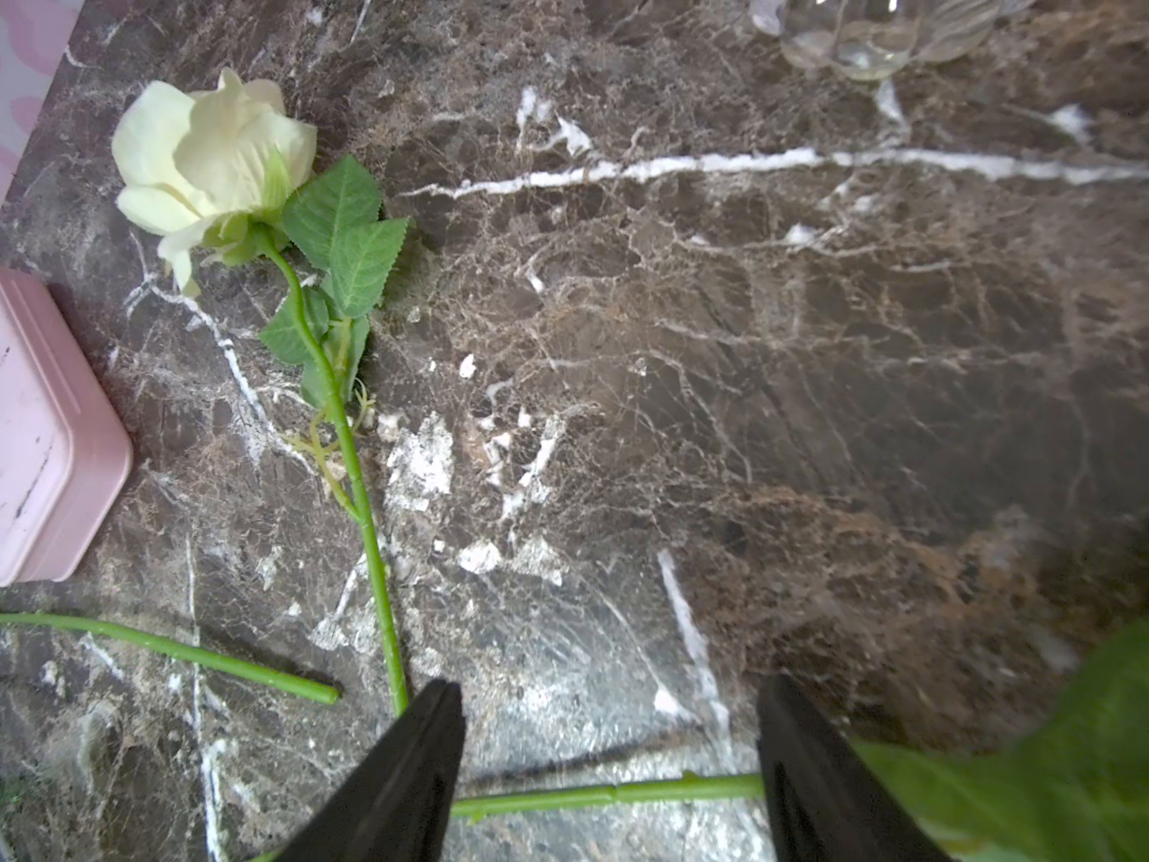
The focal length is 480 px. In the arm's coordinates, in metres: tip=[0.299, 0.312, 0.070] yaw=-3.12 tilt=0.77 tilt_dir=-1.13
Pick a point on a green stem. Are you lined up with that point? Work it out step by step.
Green stem: at (322, 692)
Spot straight below the gripper: (673, 651)
Gap right in the image: about -0.139 m
Gap up in the image: about -0.024 m
Image right, in the arm's axes = (cos(yaw), sin(yaw)) = (cos(-3.12), sin(-3.12)) = (-1.000, -0.022)
Image up, in the arm's axes = (-sin(yaw), cos(yaw)) = (0.022, -1.000)
Move = gap right * image right + gap up * image up = -0.139 * (-1.000, -0.022) + (-0.024) * (0.022, -1.000) = (0.138, 0.027) m
Goal = tip + move = (0.299, 0.312) + (0.138, 0.027) = (0.437, 0.339) m
Distance to move = sqrt(0.138^2 + 0.027^2) = 0.141 m
Lined up (within 0.02 m)? 0.141 >= 0.02, so no
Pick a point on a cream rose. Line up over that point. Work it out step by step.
Cream rose: at (212, 154)
Spot straight below the gripper: (673, 651)
Gap right in the image: about -0.174 m
Gap up in the image: about 0.174 m
Image right, in the arm's axes = (cos(yaw), sin(yaw)) = (cos(-3.12), sin(-3.12)) = (-1.000, -0.022)
Image up, in the arm's axes = (-sin(yaw), cos(yaw)) = (0.022, -1.000)
Move = gap right * image right + gap up * image up = -0.174 * (-1.000, -0.022) + 0.174 * (0.022, -1.000) = (0.178, -0.170) m
Goal = tip + move = (0.299, 0.312) + (0.178, -0.170) = (0.477, 0.142) m
Distance to move = sqrt(0.178^2 + (-0.170)^2) = 0.246 m
Already lined up (within 0.02 m)? 0.246 >= 0.02, so no
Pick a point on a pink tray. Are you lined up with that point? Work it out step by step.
Pink tray: at (34, 438)
Spot straight below the gripper: (673, 651)
Gap right in the image: about -0.317 m
Gap up in the image: about 0.076 m
Image right, in the arm's axes = (cos(yaw), sin(yaw)) = (cos(-3.12), sin(-3.12)) = (-1.000, -0.022)
Image up, in the arm's axes = (-sin(yaw), cos(yaw)) = (0.022, -1.000)
Move = gap right * image right + gap up * image up = -0.317 * (-1.000, -0.022) + 0.076 * (0.022, -1.000) = (0.319, -0.069) m
Goal = tip + move = (0.299, 0.312) + (0.319, -0.069) = (0.618, 0.243) m
Distance to move = sqrt(0.319^2 + (-0.069)^2) = 0.326 m
Lined up (within 0.02 m)? 0.326 >= 0.02, so no
